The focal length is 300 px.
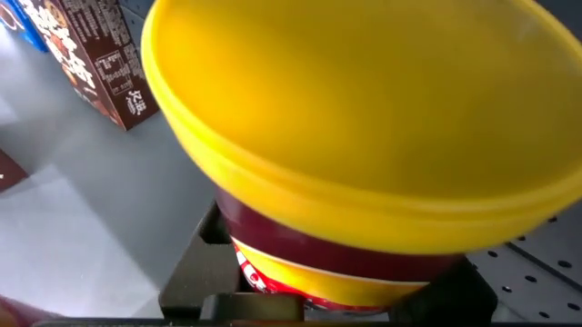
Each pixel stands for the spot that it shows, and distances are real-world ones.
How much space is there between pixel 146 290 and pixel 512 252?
0.857 feet

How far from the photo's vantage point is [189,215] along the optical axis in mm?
279

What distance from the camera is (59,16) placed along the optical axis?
255 mm

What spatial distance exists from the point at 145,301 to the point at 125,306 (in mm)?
14

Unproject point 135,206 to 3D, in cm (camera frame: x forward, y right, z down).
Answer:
(28.4, -14.7, 4.4)

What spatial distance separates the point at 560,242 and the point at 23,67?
0.613m

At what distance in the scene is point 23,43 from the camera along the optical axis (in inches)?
18.21

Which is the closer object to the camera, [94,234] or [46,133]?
[94,234]

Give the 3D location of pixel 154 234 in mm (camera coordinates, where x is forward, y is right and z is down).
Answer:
(265, -120, 66)

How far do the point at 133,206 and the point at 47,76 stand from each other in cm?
27.7

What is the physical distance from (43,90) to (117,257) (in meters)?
0.289

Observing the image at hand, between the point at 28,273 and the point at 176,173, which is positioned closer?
the point at 28,273

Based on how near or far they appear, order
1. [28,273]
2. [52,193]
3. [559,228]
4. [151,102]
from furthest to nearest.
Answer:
[151,102] > [52,193] > [28,273] > [559,228]

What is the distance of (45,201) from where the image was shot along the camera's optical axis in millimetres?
284

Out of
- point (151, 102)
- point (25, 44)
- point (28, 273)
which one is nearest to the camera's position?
point (28, 273)

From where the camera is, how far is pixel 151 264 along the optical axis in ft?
0.814

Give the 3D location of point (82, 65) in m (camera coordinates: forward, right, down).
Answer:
(0.293, -0.204, -0.094)

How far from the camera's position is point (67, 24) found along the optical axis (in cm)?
25.3

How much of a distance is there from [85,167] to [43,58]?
251 millimetres

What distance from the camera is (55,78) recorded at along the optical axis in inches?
16.12

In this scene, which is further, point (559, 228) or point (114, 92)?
point (114, 92)

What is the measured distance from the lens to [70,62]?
310mm

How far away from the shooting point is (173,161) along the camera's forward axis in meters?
0.321
